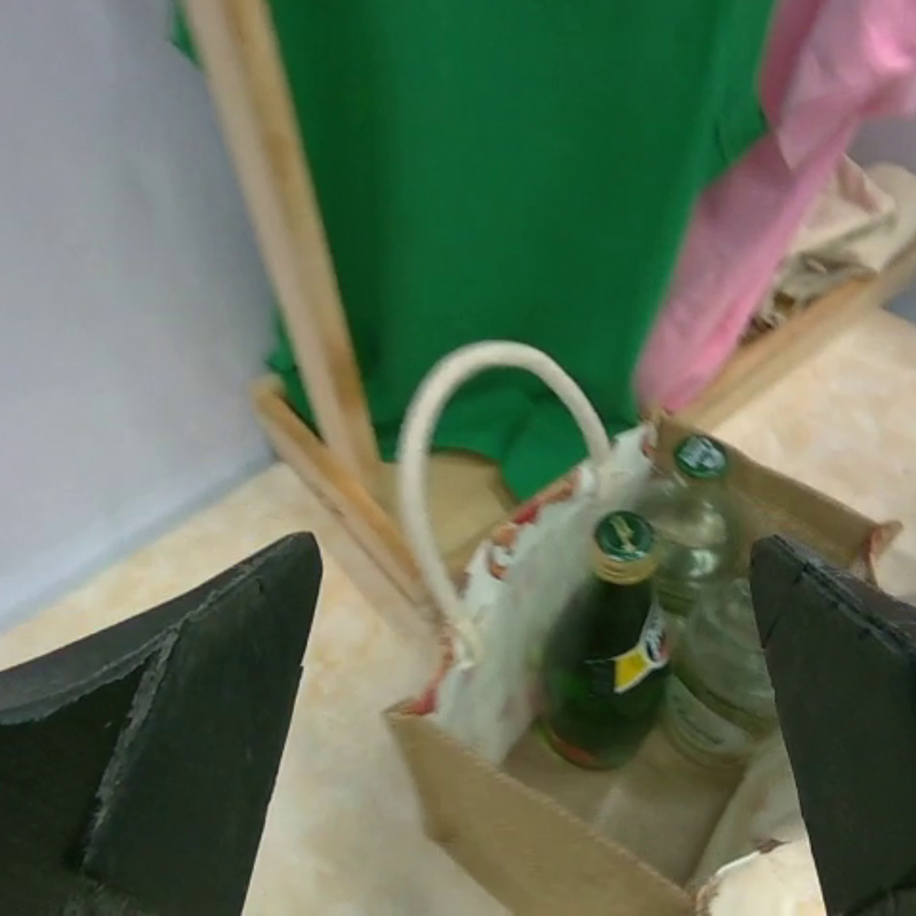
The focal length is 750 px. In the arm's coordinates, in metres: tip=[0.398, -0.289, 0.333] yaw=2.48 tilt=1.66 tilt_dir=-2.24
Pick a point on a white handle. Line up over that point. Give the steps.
White handle: pixel (464, 363)
Spot straight below the gripper: (556, 838)
Error right in the image ≈ -0.030 m
Error up in the image ≈ 0.133 m
Image right, in the arm's axes = (cos(yaw), sin(yaw)) = (cos(2.48), sin(2.48)) = (-0.789, 0.614)
Image up, in the arm's axes = (-sin(yaw), cos(yaw)) = (-0.614, -0.789)
Move = error right × image right + error up × image up = -0.030 × (-0.789, 0.614) + 0.133 × (-0.614, -0.789) = (-0.058, -0.123) m
Target = tip + move = (0.398, -0.289) + (-0.058, -0.123) = (0.340, -0.412) m
Distance to move = √((-0.058)² + (-0.123)²) = 0.136 m
Lined up before the move (within 0.02 m)? 0.136 ≥ 0.02, so no
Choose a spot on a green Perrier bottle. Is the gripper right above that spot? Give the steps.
Green Perrier bottle: pixel (607, 653)
Spot straight below the gripper: (556, 838)
Error right in the image ≈ 0.024 m
Error up in the image ≈ 0.082 m
Image right, in the arm's axes = (cos(yaw), sin(yaw)) = (cos(2.48), sin(2.48)) = (-0.789, 0.614)
Image up, in the arm's axes = (-sin(yaw), cos(yaw)) = (-0.614, -0.789)
Move = error right × image right + error up × image up = 0.024 × (-0.789, 0.614) + 0.082 × (-0.614, -0.789) = (-0.069, -0.050) m
Target = tip + move = (0.398, -0.289) + (-0.069, -0.050) = (0.329, -0.339) m
Distance to move = √((-0.069)² + (-0.050)²) = 0.085 m
Lined up (within 0.02 m)? 0.085 ≥ 0.02, so no
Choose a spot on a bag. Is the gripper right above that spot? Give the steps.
Bag: pixel (556, 838)
Spot straight below the gripper: (556, 838)
Error right in the image ≈ -0.001 m
Error up in the image ≈ 0.003 m
Image right, in the arm's axes = (cos(yaw), sin(yaw)) = (cos(2.48), sin(2.48)) = (-0.789, 0.614)
Image up, in the arm's axes = (-sin(yaw), cos(yaw)) = (-0.614, -0.789)
Move = error right × image right + error up × image up = -0.001 × (-0.789, 0.614) + 0.003 × (-0.614, -0.789) = (-0.001, -0.003) m
Target = tip + move = (0.398, -0.289) + (-0.001, -0.003) = (0.397, -0.292) m
Distance to move = √((-0.001)² + (-0.003)²) = 0.003 m
Lined up (within 0.02 m)? 0.003 < 0.02, so yes
